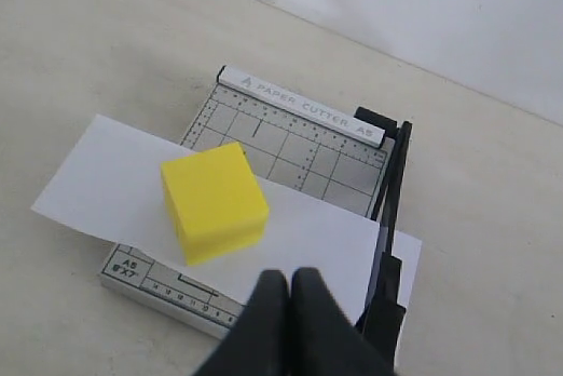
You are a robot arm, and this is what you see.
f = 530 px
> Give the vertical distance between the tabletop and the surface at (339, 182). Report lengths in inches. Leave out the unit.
1.5
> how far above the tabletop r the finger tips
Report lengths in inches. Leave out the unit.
12.5
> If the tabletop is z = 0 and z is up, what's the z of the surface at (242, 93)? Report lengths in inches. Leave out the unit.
1.5
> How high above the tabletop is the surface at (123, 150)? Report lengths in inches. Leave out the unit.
1.5
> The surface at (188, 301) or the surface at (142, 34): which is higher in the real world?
surface at (188, 301)
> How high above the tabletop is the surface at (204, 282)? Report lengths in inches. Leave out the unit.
1.4
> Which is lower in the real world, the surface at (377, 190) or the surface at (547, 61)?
surface at (377, 190)
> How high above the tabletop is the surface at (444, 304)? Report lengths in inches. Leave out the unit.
0.0
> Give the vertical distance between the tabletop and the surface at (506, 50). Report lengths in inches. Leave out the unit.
2.7
